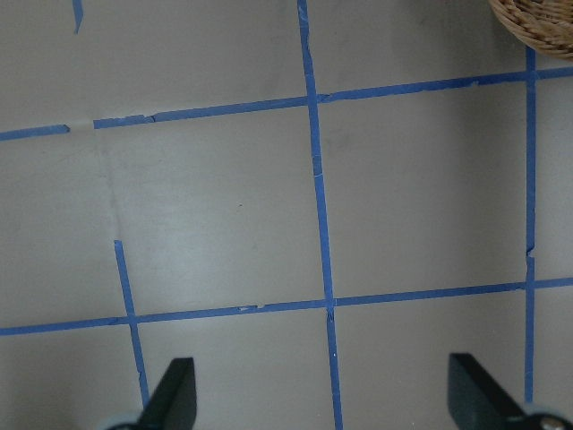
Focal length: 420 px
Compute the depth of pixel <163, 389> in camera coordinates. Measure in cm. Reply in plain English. The distance between the lens and pixel <163, 389> is 12.3 centimetres.
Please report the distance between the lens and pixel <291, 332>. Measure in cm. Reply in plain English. Pixel <291, 332> lies at roughly 51.4 centimetres from the camera.
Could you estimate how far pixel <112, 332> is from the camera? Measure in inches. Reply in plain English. The z-distance from the camera to pixel <112, 332> is 20.6 inches.
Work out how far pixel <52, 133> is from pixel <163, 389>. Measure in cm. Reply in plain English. As the crow flies, pixel <52, 133> to pixel <163, 389> is 44.9 centimetres.
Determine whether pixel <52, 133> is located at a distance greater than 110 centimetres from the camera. no
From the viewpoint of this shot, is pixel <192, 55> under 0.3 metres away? no
